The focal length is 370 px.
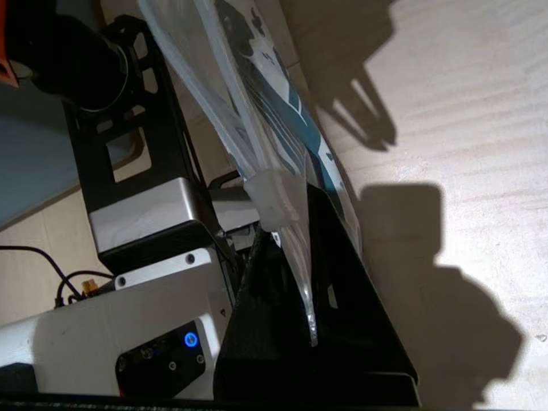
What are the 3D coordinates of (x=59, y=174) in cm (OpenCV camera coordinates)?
(-77.8, -11.1, 129.6)

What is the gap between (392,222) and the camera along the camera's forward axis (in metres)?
0.258

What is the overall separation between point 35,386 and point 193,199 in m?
0.265

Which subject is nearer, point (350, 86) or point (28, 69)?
point (350, 86)

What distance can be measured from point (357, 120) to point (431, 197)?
75 mm

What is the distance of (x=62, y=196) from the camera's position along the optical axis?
1.496 metres

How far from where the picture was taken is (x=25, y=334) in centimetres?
18.5

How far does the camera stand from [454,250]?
24.3cm

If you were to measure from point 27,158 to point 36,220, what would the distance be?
0.596 meters

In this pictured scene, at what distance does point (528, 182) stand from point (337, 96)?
0.451 feet

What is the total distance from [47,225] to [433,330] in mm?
1690

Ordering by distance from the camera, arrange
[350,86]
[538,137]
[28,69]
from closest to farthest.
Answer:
[538,137]
[350,86]
[28,69]

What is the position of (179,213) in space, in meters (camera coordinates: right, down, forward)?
(-0.110, 0.008, 0.419)

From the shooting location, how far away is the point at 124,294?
260 mm

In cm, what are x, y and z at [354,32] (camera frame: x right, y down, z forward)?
(5.9, -12.9, 27.3)

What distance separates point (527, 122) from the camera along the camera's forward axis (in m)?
0.231

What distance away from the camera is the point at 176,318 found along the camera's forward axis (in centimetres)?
31.6

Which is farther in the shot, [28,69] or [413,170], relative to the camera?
[28,69]

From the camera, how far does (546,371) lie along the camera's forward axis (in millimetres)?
223

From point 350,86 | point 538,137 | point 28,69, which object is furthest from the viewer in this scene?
point 28,69

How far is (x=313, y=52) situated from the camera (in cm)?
28.4

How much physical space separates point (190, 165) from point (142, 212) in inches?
3.19

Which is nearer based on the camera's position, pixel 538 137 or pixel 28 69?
pixel 538 137
